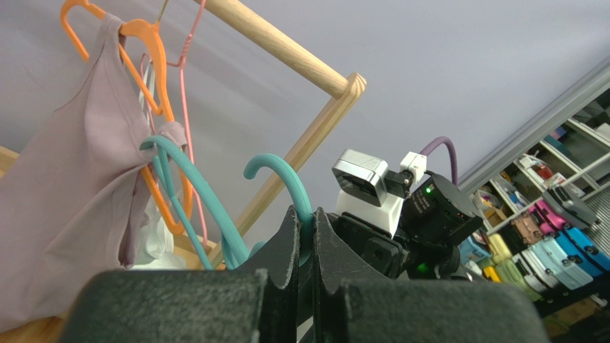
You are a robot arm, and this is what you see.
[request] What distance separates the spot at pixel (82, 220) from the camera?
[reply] 15.2in
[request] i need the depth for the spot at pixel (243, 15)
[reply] 13.5in
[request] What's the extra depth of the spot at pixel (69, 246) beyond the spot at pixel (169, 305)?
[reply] 14.7in
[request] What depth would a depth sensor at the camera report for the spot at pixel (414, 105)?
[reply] 23.0in
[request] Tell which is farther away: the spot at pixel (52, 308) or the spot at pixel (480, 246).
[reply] the spot at pixel (480, 246)
